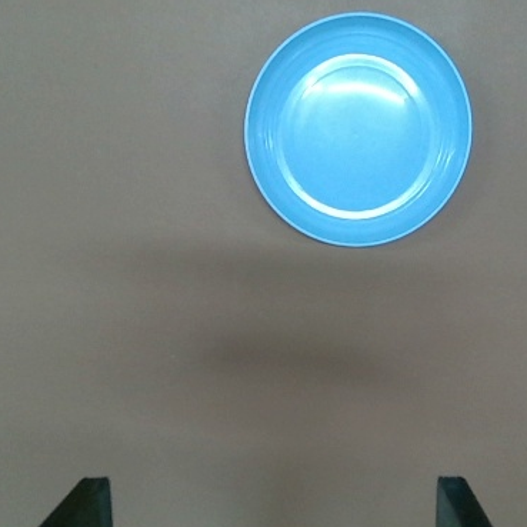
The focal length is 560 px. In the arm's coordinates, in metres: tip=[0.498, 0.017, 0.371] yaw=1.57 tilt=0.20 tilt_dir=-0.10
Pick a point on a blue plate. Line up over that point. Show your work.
Blue plate: pixel (357, 114)
Spot straight below the gripper: (306, 237)
Gap right in the picture ≈ 0.047 m
Gap up in the picture ≈ 0.106 m
Picture right, in the arm's axes = (cos(yaw), sin(yaw)) = (cos(1.57), sin(1.57)) = (0.001, 1.000)
Picture up, in the arm's axes = (-sin(yaw), cos(yaw)) = (-1.000, 0.001)
Move = gap right × picture right + gap up × picture up = 0.047 × (0.001, 1.000) + 0.106 × (-1.000, 0.001) = (-0.106, 0.047) m
New position = tip + move = (0.498, 0.017) + (-0.106, 0.047) = (0.392, 0.064) m
Distance to move = √((-0.106)² + 0.047²) = 0.116 m
Lined up before moving (within 0.02 m)? 0.116 ≥ 0.02, so no
